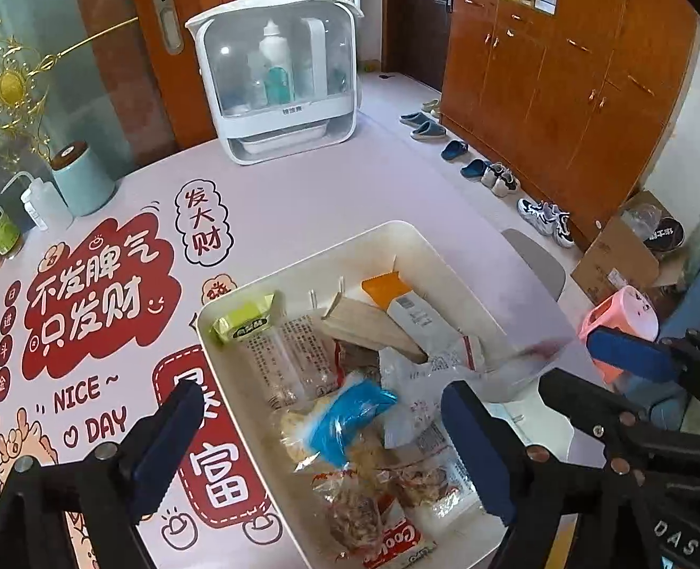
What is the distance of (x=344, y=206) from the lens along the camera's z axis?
19.30 inches

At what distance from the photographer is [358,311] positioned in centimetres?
36.5

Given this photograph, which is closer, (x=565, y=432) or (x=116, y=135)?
(x=565, y=432)

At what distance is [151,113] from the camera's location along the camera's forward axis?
0.531 meters

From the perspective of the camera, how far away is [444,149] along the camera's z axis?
186.7 cm

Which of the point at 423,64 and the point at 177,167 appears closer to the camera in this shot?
the point at 177,167

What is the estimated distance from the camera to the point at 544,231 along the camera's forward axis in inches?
58.59

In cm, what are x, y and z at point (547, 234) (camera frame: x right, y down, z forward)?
(104.7, -27.0, 148.2)

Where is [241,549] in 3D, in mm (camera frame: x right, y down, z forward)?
(-99, 258, 228)

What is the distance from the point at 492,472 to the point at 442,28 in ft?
10.050

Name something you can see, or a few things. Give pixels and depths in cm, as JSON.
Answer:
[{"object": "white bin", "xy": [406, 234], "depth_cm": 35.5}]

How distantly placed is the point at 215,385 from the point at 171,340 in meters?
0.088

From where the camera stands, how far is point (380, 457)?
0.809ft

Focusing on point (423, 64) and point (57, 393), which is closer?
point (57, 393)

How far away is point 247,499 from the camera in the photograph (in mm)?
259

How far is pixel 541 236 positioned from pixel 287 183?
1.493m

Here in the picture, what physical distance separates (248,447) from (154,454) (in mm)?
168

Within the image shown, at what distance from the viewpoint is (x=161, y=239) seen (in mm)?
450
